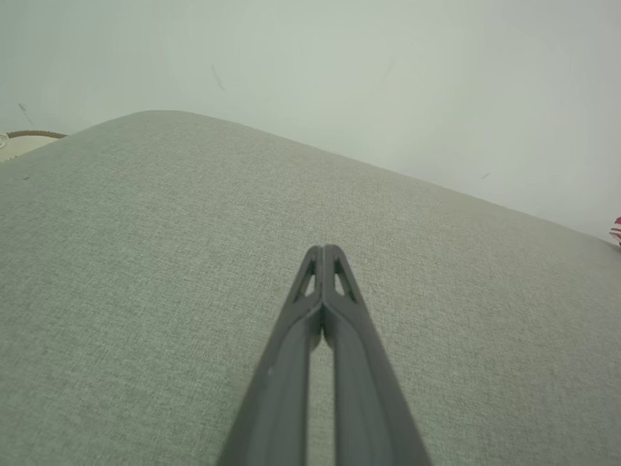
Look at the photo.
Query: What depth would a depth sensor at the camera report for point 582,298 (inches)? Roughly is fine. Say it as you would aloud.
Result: twelve inches
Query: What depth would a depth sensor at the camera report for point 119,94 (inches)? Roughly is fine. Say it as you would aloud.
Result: twenty-five inches
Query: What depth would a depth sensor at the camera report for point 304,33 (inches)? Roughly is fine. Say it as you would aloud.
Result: twenty-one inches
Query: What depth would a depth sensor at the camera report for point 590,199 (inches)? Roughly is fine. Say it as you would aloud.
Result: twenty-four inches
